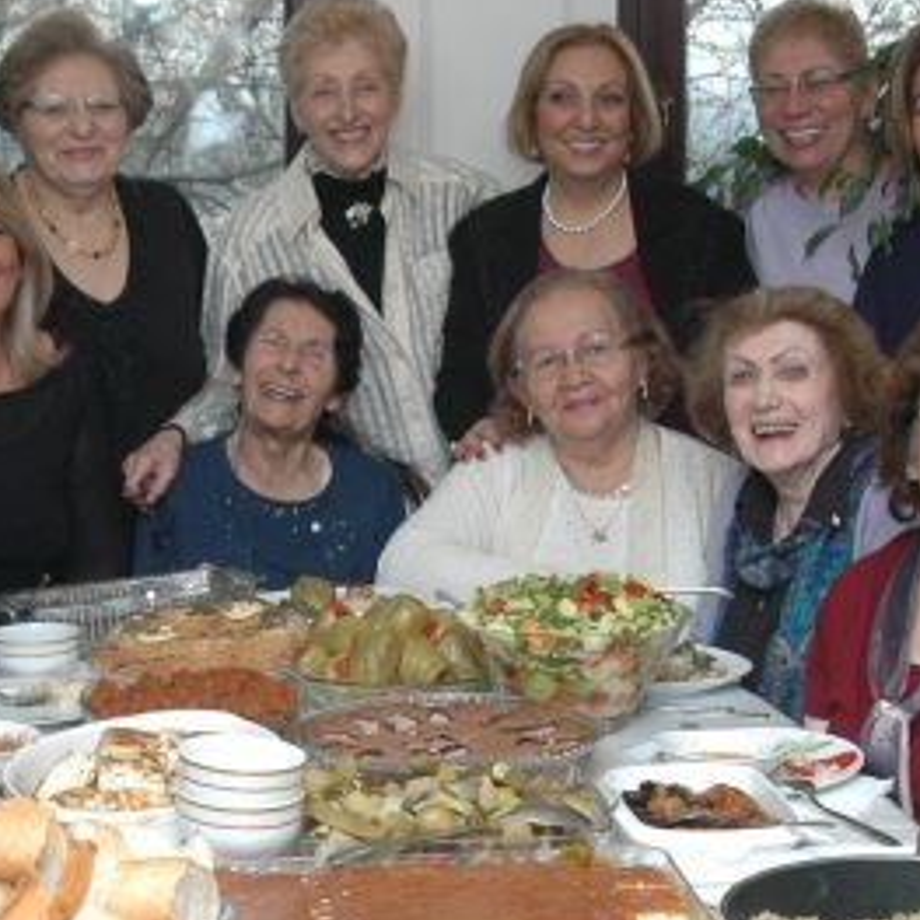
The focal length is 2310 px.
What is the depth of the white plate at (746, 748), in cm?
281.1
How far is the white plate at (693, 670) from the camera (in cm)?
333.0
